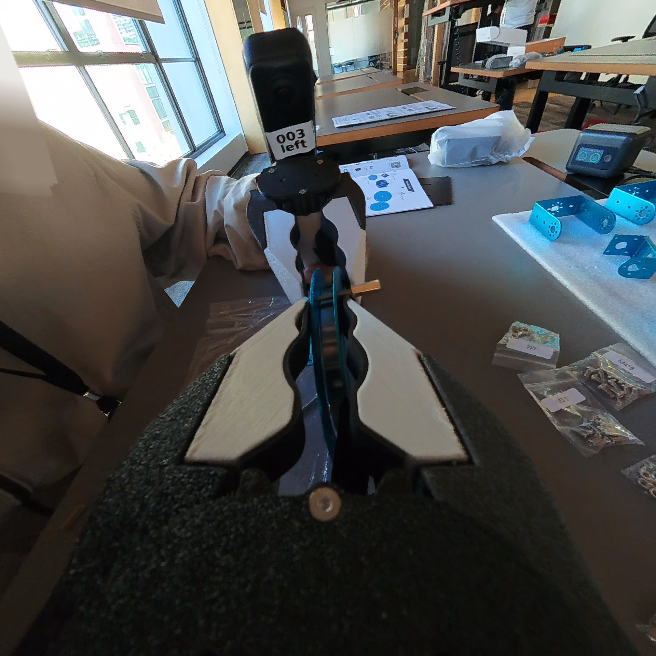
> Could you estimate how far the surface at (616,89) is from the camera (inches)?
47.7 in.
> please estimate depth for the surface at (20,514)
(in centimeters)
23.2 cm.
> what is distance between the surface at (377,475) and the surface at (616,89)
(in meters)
2.015 m.
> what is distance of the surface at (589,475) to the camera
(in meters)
0.164 m.
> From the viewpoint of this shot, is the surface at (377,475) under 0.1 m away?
Yep.
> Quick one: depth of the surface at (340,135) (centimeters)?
98.0 cm.
